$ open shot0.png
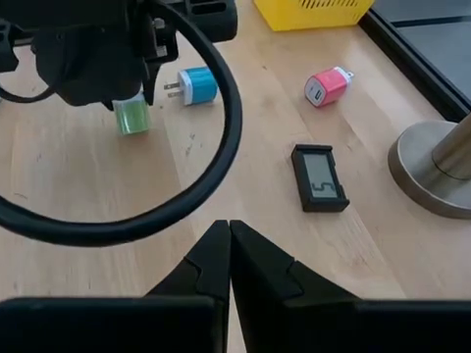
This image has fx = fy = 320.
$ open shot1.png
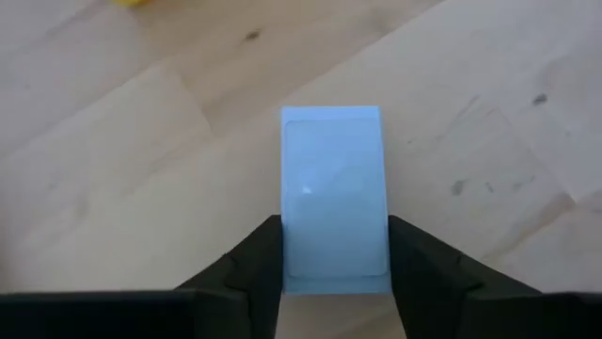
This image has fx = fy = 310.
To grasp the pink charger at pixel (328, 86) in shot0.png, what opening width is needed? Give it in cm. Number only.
3.4

